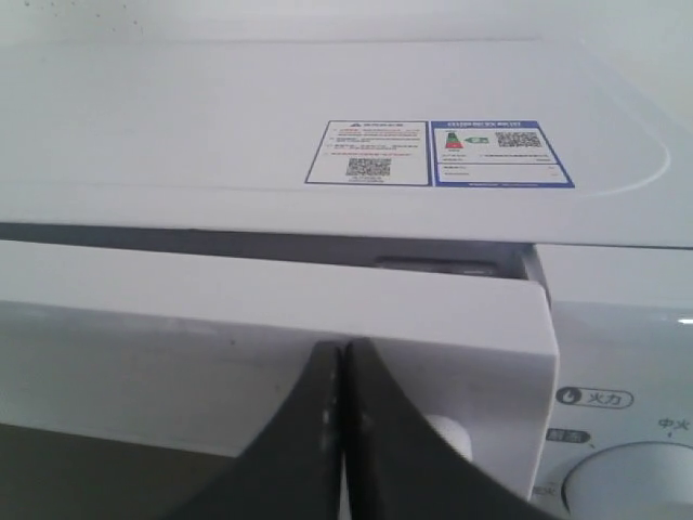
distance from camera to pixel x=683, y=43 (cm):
40
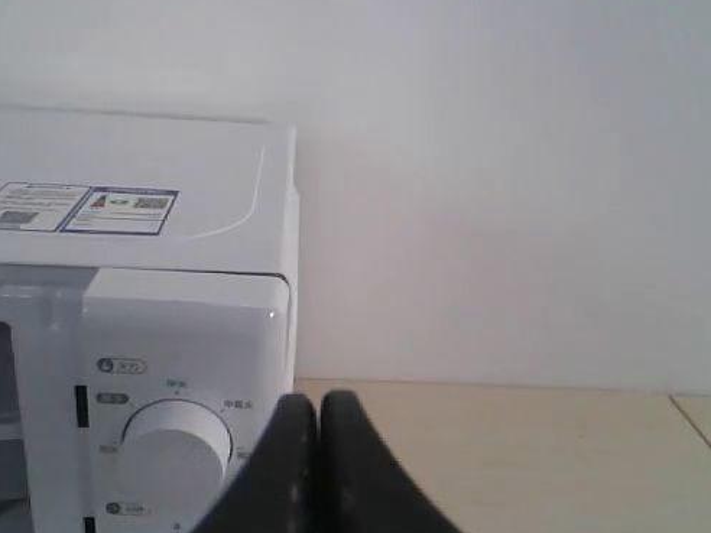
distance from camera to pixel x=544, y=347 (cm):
71
